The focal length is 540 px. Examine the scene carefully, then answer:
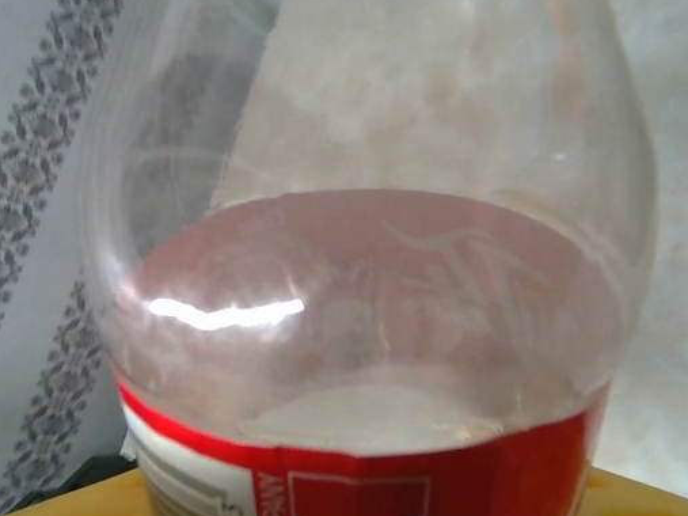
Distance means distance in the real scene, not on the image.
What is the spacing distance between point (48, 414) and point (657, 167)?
28.84 inches

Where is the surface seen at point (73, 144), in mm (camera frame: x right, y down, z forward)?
(-338, -142, 684)

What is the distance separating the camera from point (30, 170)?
2.148ft

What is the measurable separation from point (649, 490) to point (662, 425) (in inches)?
10.98

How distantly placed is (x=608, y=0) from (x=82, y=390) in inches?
29.11

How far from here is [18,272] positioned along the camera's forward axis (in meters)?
0.66

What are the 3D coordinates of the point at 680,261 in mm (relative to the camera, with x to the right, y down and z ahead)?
(211, 2, 324)

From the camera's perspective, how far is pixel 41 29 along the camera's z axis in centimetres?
64.7

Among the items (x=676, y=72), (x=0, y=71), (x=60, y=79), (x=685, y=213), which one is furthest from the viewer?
(x=60, y=79)

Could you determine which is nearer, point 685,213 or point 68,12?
point 685,213

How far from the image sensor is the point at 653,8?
1.281 ft

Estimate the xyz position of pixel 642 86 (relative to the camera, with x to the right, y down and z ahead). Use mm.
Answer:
(214, -123, 377)

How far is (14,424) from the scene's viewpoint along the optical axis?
0.67 meters

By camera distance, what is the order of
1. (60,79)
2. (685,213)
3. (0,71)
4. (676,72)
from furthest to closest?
1. (60,79)
2. (0,71)
3. (676,72)
4. (685,213)

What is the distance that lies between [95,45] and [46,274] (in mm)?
295

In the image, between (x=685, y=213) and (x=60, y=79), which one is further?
(x=60, y=79)

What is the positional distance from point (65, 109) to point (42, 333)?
0.28 m

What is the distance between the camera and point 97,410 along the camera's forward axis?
0.73 m

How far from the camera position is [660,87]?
0.37 m

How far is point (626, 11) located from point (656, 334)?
252 millimetres

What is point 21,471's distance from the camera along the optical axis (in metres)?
0.67

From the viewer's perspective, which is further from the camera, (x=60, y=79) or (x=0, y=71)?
(x=60, y=79)

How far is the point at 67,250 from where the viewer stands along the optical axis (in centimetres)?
69.1
